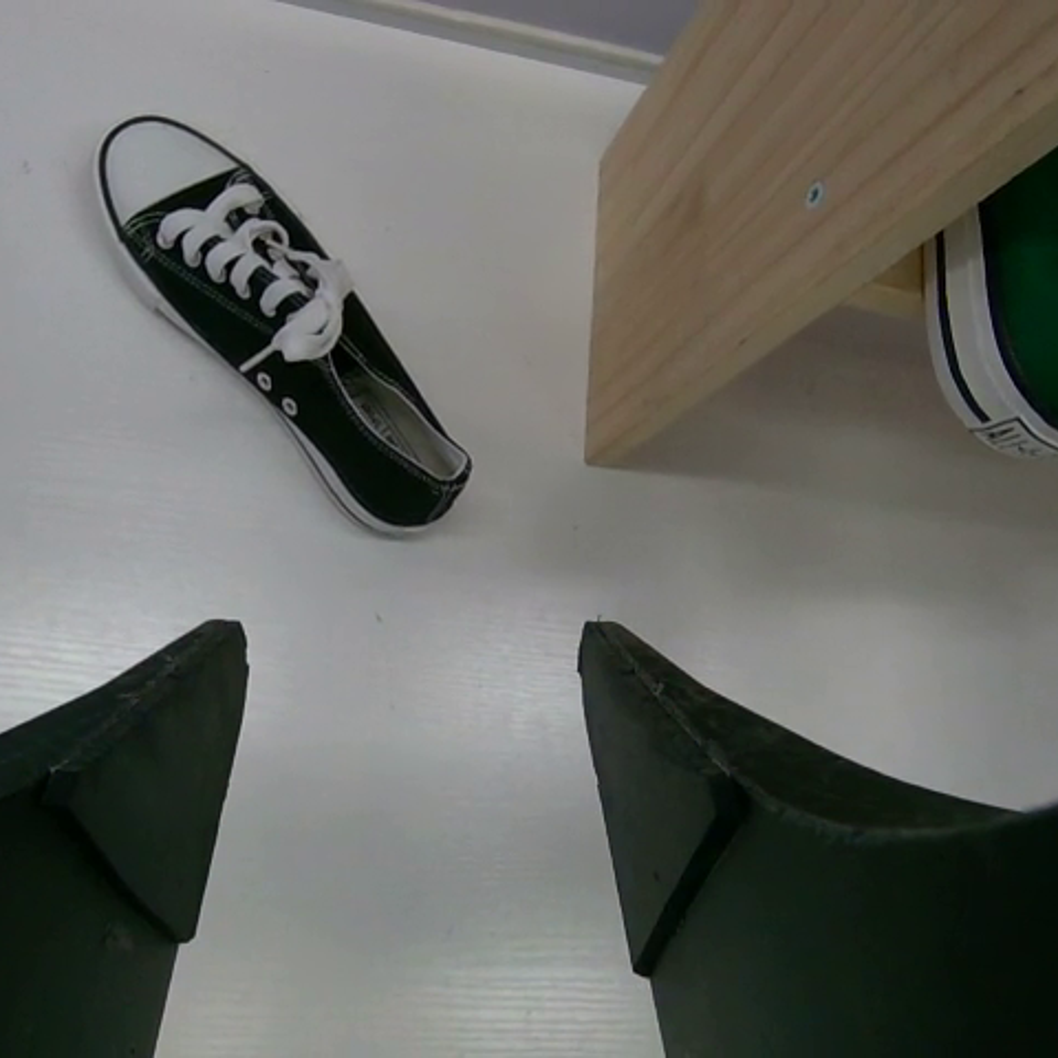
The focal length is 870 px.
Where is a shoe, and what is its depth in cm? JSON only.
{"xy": [221, 254], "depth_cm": 38.7}
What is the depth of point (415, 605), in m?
0.444
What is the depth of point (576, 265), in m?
0.509
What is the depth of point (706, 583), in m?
0.484
